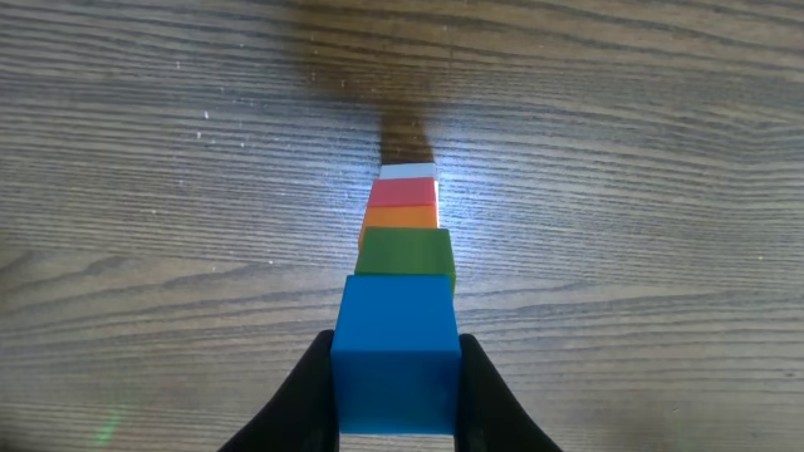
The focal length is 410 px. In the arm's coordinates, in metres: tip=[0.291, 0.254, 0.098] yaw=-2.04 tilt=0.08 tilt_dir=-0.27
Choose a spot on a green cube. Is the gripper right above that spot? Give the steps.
Green cube: at (405, 256)
Where the gripper would land: (401, 356)
Offset right in the image ≈ 0.000 m
Offset up in the image ≈ 0.016 m
Image right, in the arm's axes = (cos(yaw), sin(yaw)) = (cos(-2.04), sin(-2.04)) = (-0.452, -0.892)
Image up, in the arm's axes = (-sin(yaw), cos(yaw)) = (0.892, -0.452)
Move = offset right × image right + offset up × image up = 0.000 × (-0.452, -0.892) + 0.016 × (0.892, -0.452) = (0.014, -0.007) m
Goal = tip + move = (0.291, 0.254) + (0.014, -0.007) = (0.305, 0.247) m
Distance to move = √(0.014² + (-0.007)²) = 0.016 m
Lined up (within 0.02 m)? 0.016 < 0.02, so yes
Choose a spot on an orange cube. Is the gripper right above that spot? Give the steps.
Orange cube: at (401, 216)
Where the gripper would land: (401, 356)
Offset right in the image ≈ -0.002 m
Offset up in the image ≈ 0.016 m
Image right, in the arm's axes = (cos(yaw), sin(yaw)) = (cos(-2.04), sin(-2.04)) = (-0.452, -0.892)
Image up, in the arm's axes = (-sin(yaw), cos(yaw)) = (0.892, -0.452)
Move = offset right × image right + offset up × image up = -0.002 × (-0.452, -0.892) + 0.016 × (0.892, -0.452) = (0.015, -0.005) m
Goal = tip + move = (0.291, 0.254) + (0.015, -0.005) = (0.306, 0.249) m
Distance to move = √(0.015² + (-0.005)²) = 0.016 m
Lined up (within 0.02 m)? 0.016 < 0.02, so yes
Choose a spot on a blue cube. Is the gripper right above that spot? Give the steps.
Blue cube: at (396, 333)
Where the gripper would land: (401, 356)
Offset right in the image ≈ -0.001 m
Offset up in the image ≈ 0.014 m
Image right, in the arm's axes = (cos(yaw), sin(yaw)) = (cos(-2.04), sin(-2.04)) = (-0.452, -0.892)
Image up, in the arm's axes = (-sin(yaw), cos(yaw)) = (0.892, -0.452)
Move = offset right × image right + offset up × image up = -0.001 × (-0.452, -0.892) + 0.014 × (0.892, -0.452) = (0.013, -0.005) m
Goal = tip + move = (0.291, 0.254) + (0.013, -0.005) = (0.304, 0.249) m
Distance to move = √(0.013² + (-0.005)²) = 0.014 m
Lined up (within 0.02 m)? 0.014 < 0.02, so yes
